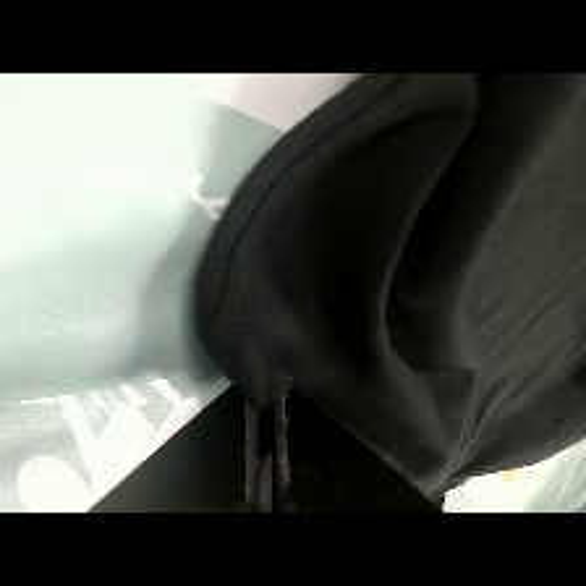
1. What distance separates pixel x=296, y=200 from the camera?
145 mm.
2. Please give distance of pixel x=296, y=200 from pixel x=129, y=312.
46 mm.
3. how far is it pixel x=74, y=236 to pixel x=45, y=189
11 mm.
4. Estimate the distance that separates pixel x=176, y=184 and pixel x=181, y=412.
65 mm.
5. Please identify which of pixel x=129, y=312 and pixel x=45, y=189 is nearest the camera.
Pixel x=45, y=189.
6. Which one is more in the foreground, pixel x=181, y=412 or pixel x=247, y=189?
Pixel x=247, y=189.
